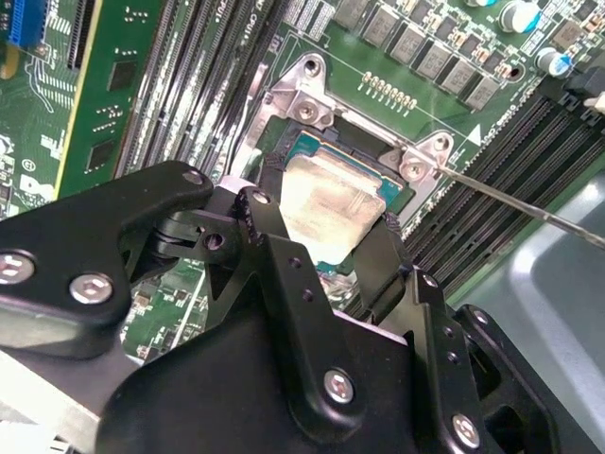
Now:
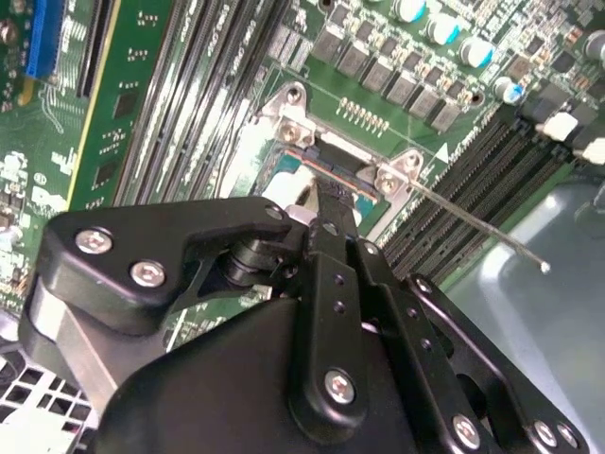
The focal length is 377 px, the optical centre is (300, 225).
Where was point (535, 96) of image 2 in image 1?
[583, 67]
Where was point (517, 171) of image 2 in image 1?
[557, 155]
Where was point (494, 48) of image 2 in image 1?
[541, 12]
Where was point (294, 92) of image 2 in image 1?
[312, 64]
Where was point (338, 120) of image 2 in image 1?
[361, 97]
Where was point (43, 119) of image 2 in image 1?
[30, 97]
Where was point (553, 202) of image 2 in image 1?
[594, 191]
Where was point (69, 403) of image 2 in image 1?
hidden
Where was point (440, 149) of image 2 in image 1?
[473, 131]
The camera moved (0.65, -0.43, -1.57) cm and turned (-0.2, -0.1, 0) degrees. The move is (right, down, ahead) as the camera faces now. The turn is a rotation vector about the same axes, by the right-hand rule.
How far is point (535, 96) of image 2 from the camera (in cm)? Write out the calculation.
Match in image 1: (583, 67)
Lens distortion: small
Corrected for the turn = (583, 67) rotated by (0.2, 0.1, 0) degrees = (584, 65)
Disparity in x = 584 - 535 = 49 px
Pixels from centre = 584 - 300 = 284 px
Depth = (focal length * move right - pixels from centre * move ahead) / disparity = (377 * 0.65 - 284 * (-1.57)) / 49 = (245.05 - (-445.88)) / 49 = 690.93 / 49 = 14.1 cm
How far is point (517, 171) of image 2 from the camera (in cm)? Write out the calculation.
Match in image 1: (557, 155)
Lens distortion: small
Corrected for the turn = (557, 155) rotated by (0.2, 0.1, 0) degrees = (558, 154)
Disparity in x = 558 - 517 = 41 px
Pixels from centre = 558 - 300 = 258 px
Depth = (focal length * move right - pixels from centre * move ahead) / disparity = (377 * 0.65 - 258 * (-1.57)) / 41 = (245.05 - (-405.06)) / 41 = 650.11 / 41 = 15.9 cm
